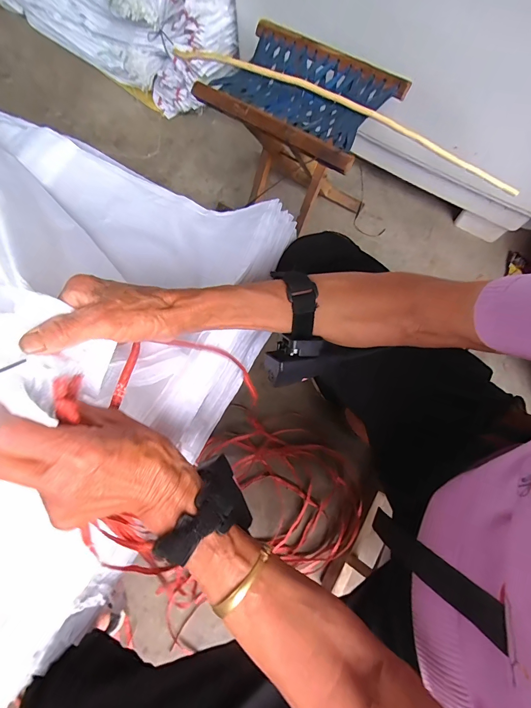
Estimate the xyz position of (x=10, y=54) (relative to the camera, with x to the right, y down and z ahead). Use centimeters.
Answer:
(-80.7, -95.0, 107.0)

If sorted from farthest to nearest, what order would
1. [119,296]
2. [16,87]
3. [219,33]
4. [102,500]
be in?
[16,87]
[219,33]
[119,296]
[102,500]

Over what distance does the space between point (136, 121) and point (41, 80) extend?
0.40 m

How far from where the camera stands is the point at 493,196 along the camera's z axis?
2.257ft

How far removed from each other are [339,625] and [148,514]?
6.43 inches

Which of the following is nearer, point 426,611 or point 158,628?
point 426,611

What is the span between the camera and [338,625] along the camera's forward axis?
0.25 meters

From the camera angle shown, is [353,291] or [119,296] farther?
[353,291]

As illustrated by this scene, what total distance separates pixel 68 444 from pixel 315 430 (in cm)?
55.0

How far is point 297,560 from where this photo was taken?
617 millimetres

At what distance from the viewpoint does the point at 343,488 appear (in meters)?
0.65

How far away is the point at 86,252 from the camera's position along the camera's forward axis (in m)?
0.40

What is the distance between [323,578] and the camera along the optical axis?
2.007 feet

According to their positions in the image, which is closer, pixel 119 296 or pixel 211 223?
pixel 119 296

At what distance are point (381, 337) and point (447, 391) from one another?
111 millimetres

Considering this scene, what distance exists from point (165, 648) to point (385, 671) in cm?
50.9

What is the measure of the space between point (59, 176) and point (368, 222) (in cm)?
64.5

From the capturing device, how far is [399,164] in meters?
0.74

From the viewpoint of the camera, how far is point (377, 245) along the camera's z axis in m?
0.79

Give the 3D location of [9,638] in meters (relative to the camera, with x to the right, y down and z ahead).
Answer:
(-0.212, 0.236, 0.280)

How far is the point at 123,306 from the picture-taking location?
253mm

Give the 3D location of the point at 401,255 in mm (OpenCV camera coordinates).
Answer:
(321, -234, 800)

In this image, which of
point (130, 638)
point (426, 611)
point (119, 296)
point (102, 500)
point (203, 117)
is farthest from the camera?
point (203, 117)
